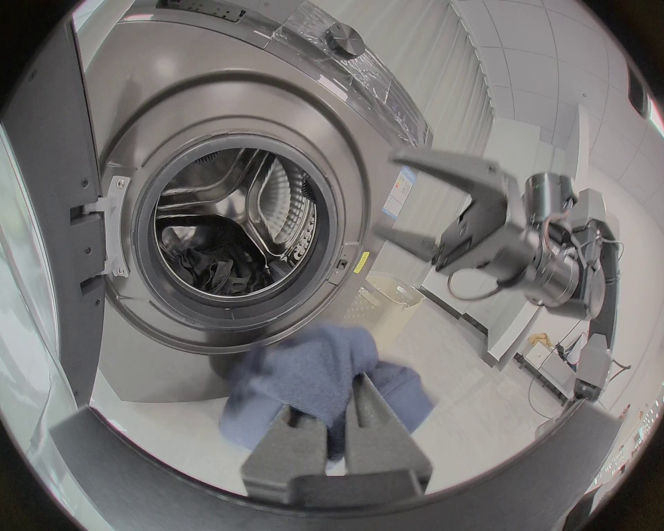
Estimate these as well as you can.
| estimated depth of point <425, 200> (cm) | 142.8 |
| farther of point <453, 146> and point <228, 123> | point <453, 146> |
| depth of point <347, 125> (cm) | 23.0 |
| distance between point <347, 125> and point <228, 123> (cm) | 17.0 |
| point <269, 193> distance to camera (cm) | 50.4 |
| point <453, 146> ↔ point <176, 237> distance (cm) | 206.9 |
